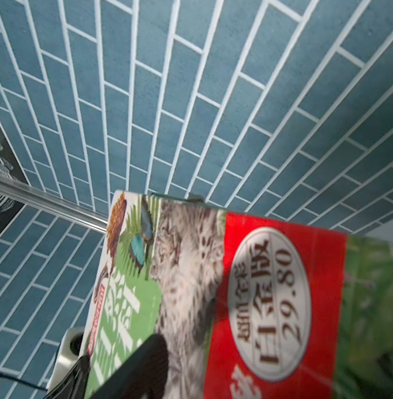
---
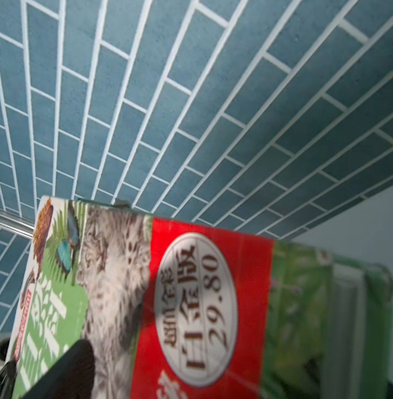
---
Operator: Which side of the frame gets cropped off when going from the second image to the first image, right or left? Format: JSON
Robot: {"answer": "right"}
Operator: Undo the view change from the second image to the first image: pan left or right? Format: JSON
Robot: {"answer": "right"}
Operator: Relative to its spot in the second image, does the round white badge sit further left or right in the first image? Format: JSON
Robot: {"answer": "right"}
